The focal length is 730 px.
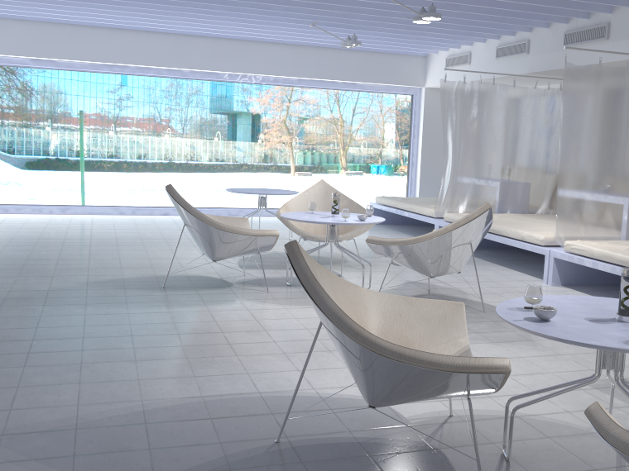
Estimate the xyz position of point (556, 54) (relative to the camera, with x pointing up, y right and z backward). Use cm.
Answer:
(193, 259, -771)

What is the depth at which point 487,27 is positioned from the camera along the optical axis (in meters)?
8.02

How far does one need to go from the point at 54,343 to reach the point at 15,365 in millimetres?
393

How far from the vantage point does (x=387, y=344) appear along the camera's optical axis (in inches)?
89.2

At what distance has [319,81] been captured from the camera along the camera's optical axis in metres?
10.6

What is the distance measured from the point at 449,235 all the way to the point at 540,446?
7.43 feet

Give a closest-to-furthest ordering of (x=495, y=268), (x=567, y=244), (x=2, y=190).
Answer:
(x=567, y=244) → (x=495, y=268) → (x=2, y=190)

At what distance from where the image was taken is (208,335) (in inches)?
164

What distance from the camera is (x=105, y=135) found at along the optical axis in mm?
11492

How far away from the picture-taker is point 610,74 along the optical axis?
6.05 m

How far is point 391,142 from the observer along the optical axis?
1279cm

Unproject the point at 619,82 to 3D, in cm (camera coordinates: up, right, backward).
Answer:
(130, 258, -607)

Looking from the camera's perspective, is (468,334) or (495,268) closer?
(468,334)

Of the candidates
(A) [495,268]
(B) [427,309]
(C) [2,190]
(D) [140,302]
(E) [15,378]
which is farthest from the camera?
(C) [2,190]

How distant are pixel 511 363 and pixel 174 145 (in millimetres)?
8880

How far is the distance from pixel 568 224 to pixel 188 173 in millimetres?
7207

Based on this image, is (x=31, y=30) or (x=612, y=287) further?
(x=31, y=30)

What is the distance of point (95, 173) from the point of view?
37.8ft

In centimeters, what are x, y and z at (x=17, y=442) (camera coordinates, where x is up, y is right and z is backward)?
(-74, -105, -267)

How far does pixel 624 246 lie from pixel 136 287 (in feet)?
12.4

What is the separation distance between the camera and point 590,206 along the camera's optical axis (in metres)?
6.12

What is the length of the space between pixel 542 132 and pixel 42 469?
7.19 m

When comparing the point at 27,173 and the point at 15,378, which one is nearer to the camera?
the point at 15,378
